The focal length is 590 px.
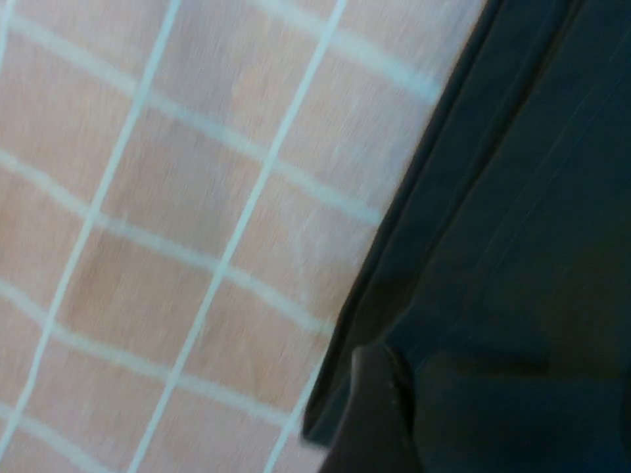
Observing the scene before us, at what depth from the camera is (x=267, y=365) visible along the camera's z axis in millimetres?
220

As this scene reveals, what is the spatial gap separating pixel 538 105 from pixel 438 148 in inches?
1.36

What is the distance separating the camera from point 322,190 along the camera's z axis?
0.207 m

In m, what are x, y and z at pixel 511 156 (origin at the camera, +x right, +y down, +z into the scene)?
(0.065, -0.027, 0.203)

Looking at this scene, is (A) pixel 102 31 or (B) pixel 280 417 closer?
(A) pixel 102 31

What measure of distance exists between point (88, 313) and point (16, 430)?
0.054 m

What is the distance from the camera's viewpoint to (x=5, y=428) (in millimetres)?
216

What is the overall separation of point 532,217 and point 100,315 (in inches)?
6.08

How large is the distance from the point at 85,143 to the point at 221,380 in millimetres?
97

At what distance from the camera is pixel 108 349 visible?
8.40 inches

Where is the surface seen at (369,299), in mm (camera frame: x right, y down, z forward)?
(19, 23, 213)

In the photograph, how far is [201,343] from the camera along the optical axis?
8.50 inches

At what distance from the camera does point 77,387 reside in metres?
0.215

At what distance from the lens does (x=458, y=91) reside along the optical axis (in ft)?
0.659

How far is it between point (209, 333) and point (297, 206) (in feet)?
0.186

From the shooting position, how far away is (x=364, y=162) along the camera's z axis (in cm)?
20.6

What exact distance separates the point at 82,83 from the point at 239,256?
0.254ft

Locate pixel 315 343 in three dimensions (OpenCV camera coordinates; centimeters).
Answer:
(0.0, 4.0, 22.0)

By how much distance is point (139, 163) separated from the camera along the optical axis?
7.85 inches
